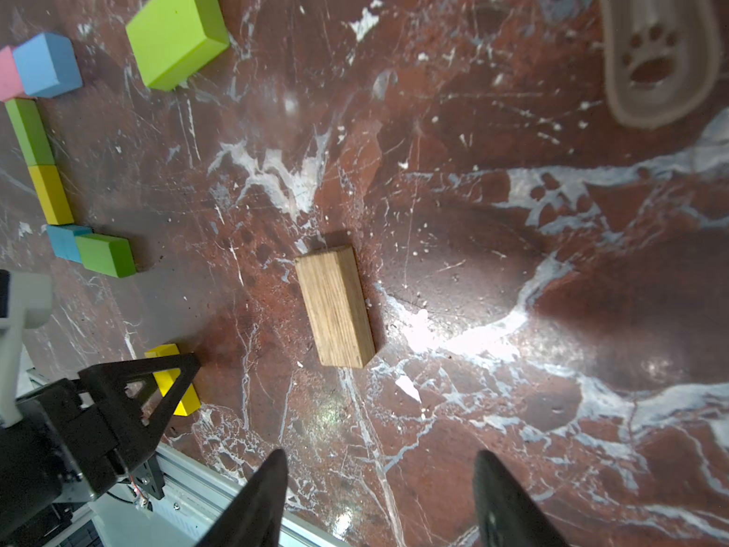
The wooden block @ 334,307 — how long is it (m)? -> 0.06m
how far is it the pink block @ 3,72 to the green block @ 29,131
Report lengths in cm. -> 4cm
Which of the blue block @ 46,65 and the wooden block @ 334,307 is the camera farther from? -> the blue block
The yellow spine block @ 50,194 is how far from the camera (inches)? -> 12in
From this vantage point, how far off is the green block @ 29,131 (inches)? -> 11in
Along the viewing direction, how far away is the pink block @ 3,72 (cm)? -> 26cm
